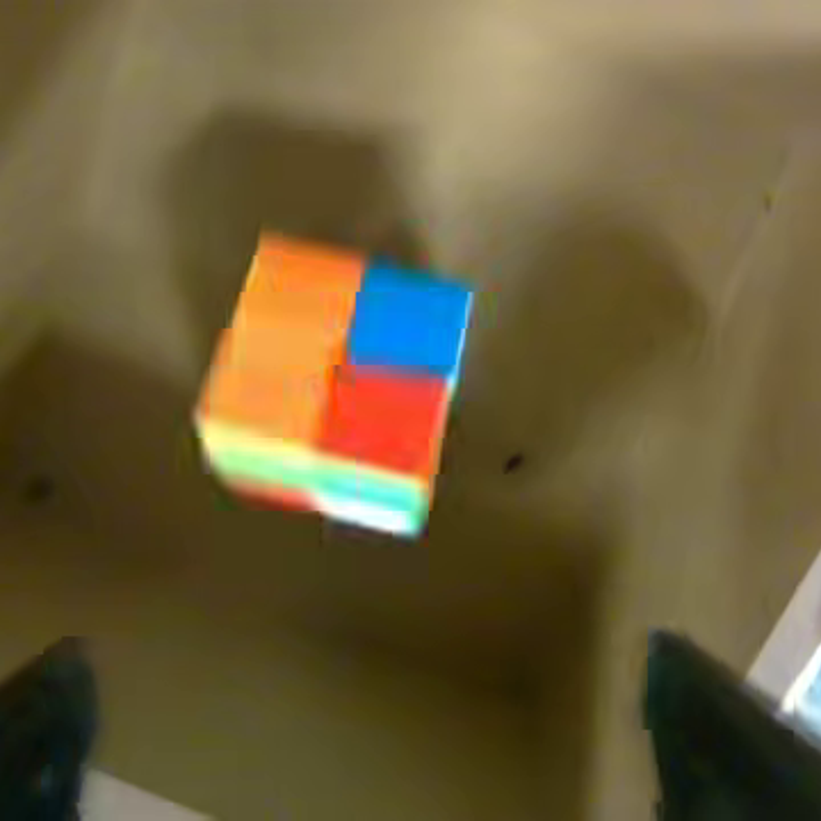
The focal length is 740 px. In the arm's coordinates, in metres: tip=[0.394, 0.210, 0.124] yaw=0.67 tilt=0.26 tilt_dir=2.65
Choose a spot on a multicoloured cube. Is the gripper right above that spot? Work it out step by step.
Multicoloured cube: at (338, 356)
Going straight down, the gripper lands at: (384, 497)
Error right in the picture ≈ -0.012 m
Error up in the picture ≈ 0.032 m
Picture right, in the arm's axes = (cos(yaw), sin(yaw)) = (cos(0.67), sin(0.67)) = (0.784, 0.621)
Picture up, in the arm's axes = (-sin(yaw), cos(yaw)) = (-0.621, 0.784)
Move = error right * picture right + error up * picture up = -0.012 * (0.784, 0.621) + 0.032 * (-0.621, 0.784) = (-0.029, 0.018) m
Target = tip + move = (0.394, 0.210) + (-0.029, 0.018) = (0.365, 0.228) m
Distance to move = sqrt((-0.029)^2 + 0.018^2) = 0.034 m
Lined up (within 0.02 m)? 0.034 >= 0.02, so no
